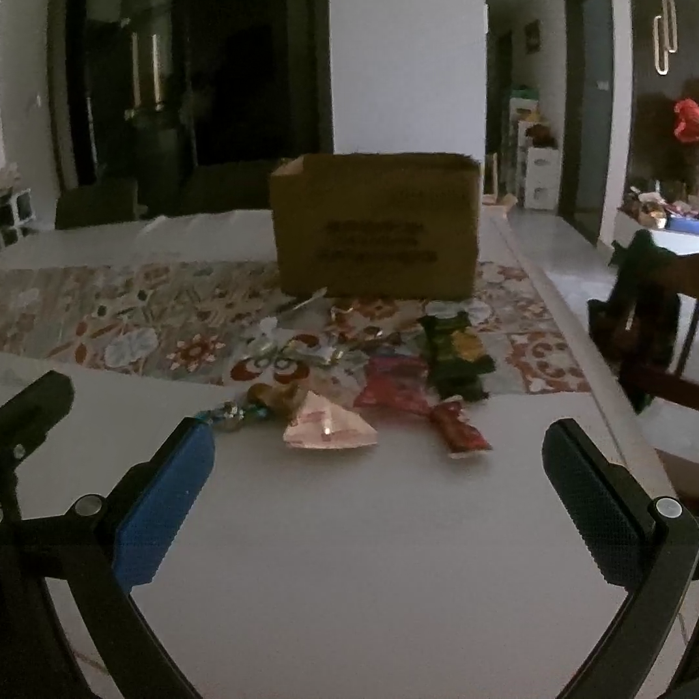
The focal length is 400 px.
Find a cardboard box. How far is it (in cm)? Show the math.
Position in the image: (359, 224)
Endpoints: (274, 222), (477, 227)
Span in the image = √((477 - 274)² + (227 - 222)²) = 203 px
True span ≈ 22.7 cm
Depth = focal length · true span / span in the image = 400 · 22.7 / 203 = 44.7 cm
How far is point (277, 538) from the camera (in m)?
0.209
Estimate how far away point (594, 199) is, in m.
2.769
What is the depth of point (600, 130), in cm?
257.2
